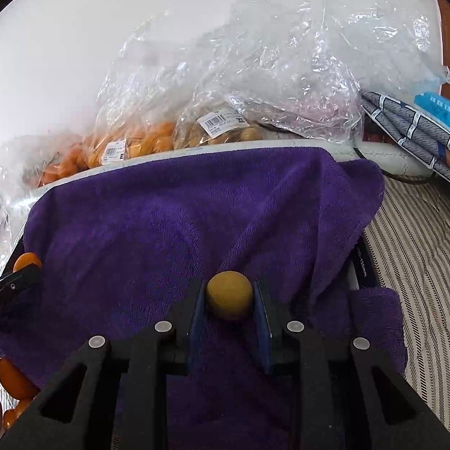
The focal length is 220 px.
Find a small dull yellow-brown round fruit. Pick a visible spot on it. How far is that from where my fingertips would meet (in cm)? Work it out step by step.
Where the fingertips would meet: at (230, 289), depth: about 12.9 cm
Small dull yellow-brown round fruit: at (229, 295), depth: about 10.5 cm
Ahead = object depth - fingertip depth = 10.5 - 12.9 = -2.4 cm
Right of the fingertips: about -0.1 cm
Down from the fingertips: about -0.4 cm
Straight-line distance = sqrt(ahead^2 + right^2 + down^2) = sqrt((-2.4)^2 + (-0.1)^2 + (-0.4)^2) = 2.4 cm
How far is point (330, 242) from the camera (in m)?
0.12
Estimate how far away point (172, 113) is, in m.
0.27
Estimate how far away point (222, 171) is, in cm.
18.8
